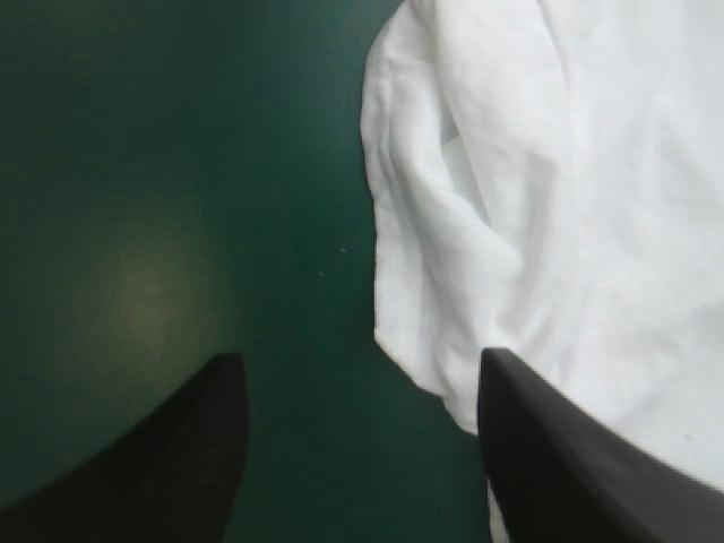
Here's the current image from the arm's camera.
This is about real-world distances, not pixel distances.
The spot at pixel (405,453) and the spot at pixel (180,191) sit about 14.0 centimetres from each other.
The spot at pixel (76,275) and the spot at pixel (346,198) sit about 11.4 centimetres from each other.
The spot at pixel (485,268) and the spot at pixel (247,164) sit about 10.1 centimetres from each other.
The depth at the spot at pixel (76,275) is 22.8 centimetres.
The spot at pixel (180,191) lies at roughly 22.4 centimetres from the camera.
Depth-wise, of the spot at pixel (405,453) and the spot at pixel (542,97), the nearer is the spot at pixel (542,97).
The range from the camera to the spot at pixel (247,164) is 22.2 centimetres.
